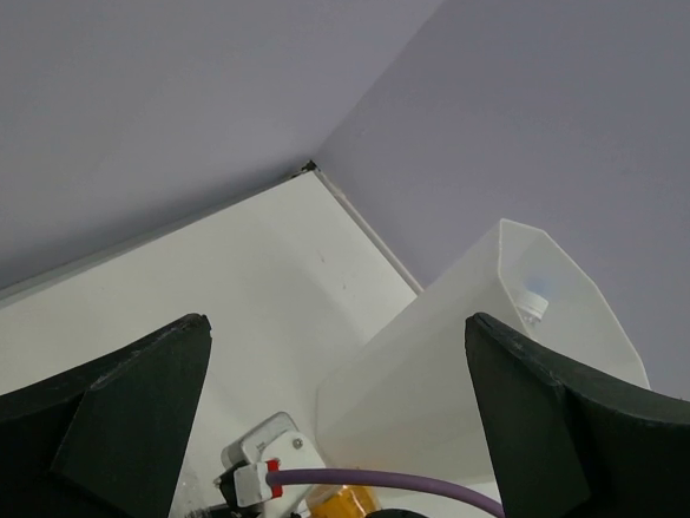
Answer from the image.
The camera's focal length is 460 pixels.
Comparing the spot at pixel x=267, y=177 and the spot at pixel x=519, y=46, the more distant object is the spot at pixel x=267, y=177.
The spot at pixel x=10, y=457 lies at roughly 0.064 m from the camera.
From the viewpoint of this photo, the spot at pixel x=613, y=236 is 0.633 m away.
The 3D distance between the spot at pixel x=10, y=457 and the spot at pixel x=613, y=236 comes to 0.712 m.
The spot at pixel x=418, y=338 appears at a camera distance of 0.391 m.
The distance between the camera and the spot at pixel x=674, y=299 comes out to 0.626 m.
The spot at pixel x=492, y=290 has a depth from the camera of 0.332 m.
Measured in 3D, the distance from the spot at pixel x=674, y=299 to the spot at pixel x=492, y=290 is 0.460 m.
